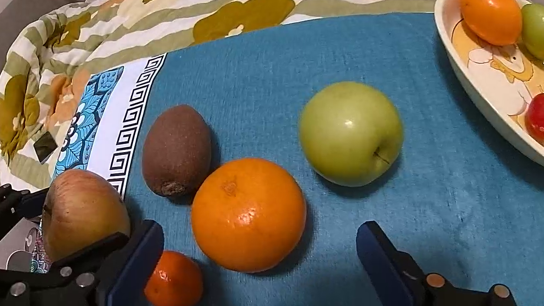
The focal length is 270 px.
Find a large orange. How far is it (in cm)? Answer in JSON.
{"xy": [249, 208], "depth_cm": 11.3}
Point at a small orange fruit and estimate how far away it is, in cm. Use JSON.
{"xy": [174, 286], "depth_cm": 12.2}
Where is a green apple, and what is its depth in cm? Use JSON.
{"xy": [350, 125], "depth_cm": 11.4}
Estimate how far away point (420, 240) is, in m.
0.121
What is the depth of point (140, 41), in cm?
67.7
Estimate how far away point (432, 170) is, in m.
0.135
